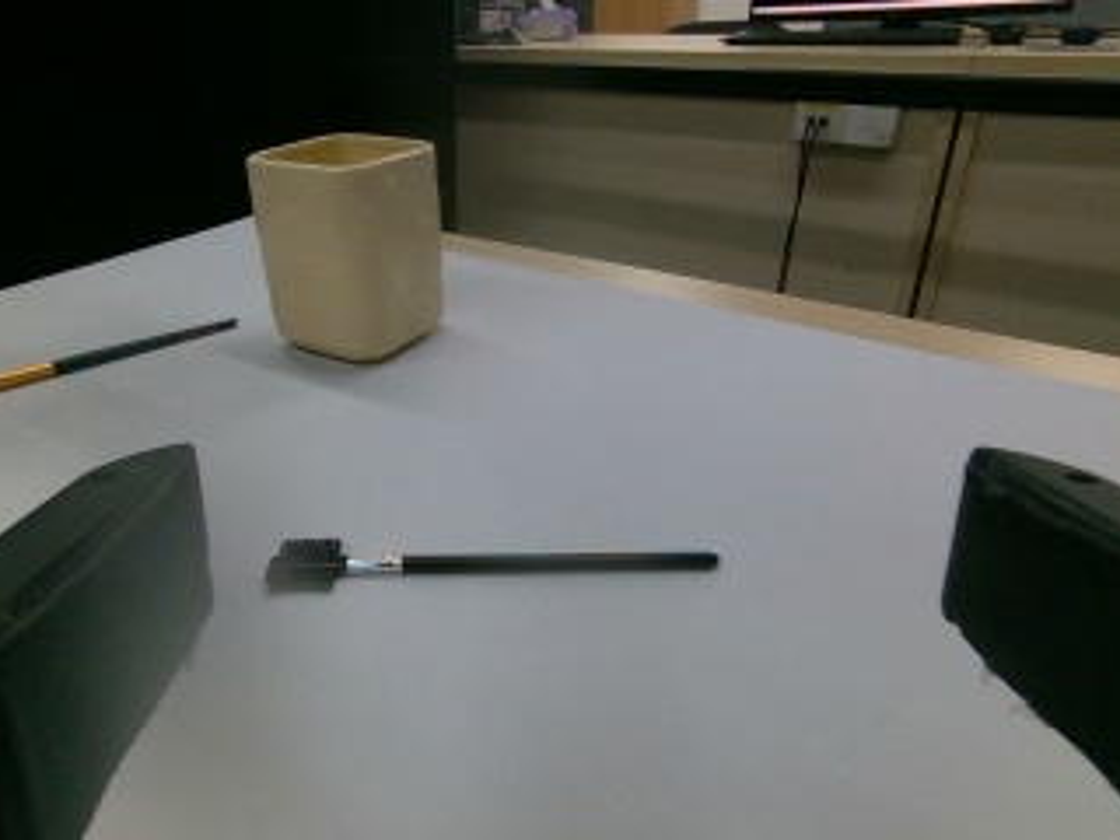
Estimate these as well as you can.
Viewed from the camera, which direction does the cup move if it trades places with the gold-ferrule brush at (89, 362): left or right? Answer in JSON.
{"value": "left"}

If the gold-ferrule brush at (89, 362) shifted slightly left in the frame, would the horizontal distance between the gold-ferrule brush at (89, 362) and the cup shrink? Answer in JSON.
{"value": "no"}

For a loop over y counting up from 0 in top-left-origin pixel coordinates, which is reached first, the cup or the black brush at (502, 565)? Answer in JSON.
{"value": "the cup"}

